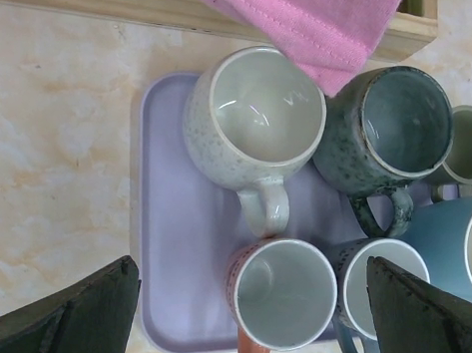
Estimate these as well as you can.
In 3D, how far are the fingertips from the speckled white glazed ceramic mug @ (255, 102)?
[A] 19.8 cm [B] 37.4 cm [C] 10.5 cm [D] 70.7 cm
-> A
